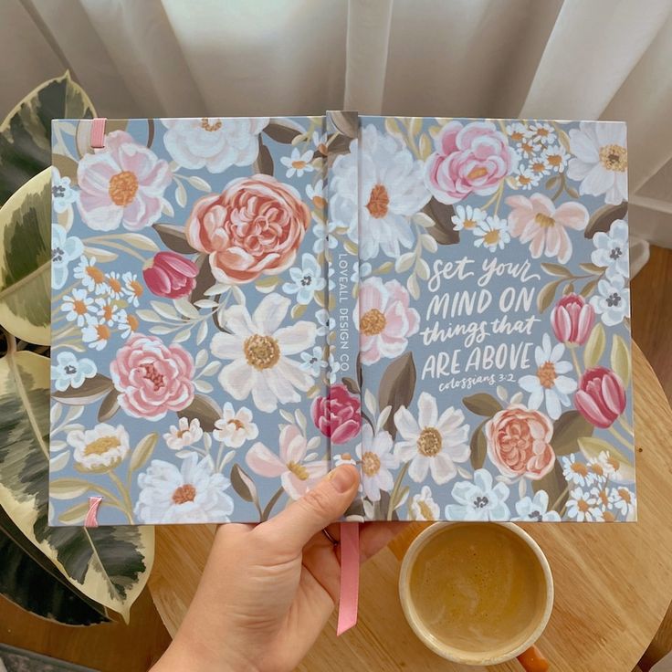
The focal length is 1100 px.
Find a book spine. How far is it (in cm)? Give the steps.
Location: (344, 276)
Edge pixels: (341, 111), (344, 459)
Span in pixels = √((344 - 341)² + (459 - 111)²) = 348 px
Physical span ≈ 17.7 cm
Depth = focal length × physical span / span in pixels = 1100 × 17.7 / 348 = 55.9 cm
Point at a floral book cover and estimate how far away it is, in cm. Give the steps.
Location: (342, 318)
Edge pixels: (55, 318), (625, 318)
Span in pixels = 625 - 55 = 570 px
Physical span ≈ 29.3 cm
Depth = focal length × physical span / span in pixels = 1100 × 29.3 / 570 = 56.5 cm
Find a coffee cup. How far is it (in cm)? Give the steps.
Location: (477, 593)
Edge pixels: (410, 546), (547, 663)
Span in pixels = √((547 - 410)² + (663 - 546)²) = 180 px
Physical span ≈ 10.5 cm
Depth = focal length × physical span / span in pixels = 1100 × 10.5 / 180 = 64.2 cm
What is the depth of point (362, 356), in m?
0.563
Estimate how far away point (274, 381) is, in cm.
56.3
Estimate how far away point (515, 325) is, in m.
0.567
